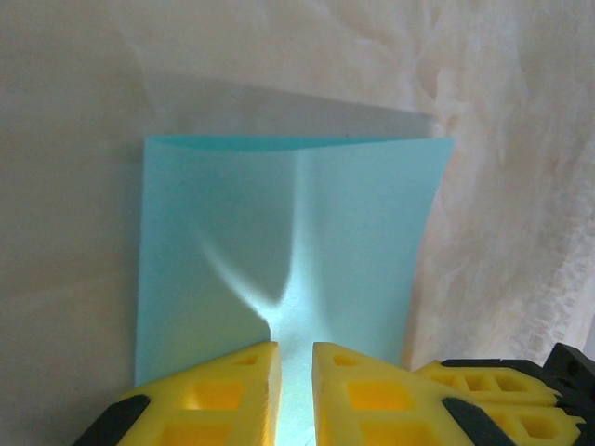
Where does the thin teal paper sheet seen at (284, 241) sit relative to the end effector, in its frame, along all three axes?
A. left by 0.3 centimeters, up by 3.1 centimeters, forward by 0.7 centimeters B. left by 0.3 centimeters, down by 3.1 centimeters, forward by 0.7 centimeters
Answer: A
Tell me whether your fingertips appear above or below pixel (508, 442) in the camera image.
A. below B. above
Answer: B
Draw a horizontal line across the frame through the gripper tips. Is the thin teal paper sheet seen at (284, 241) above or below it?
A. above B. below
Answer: A
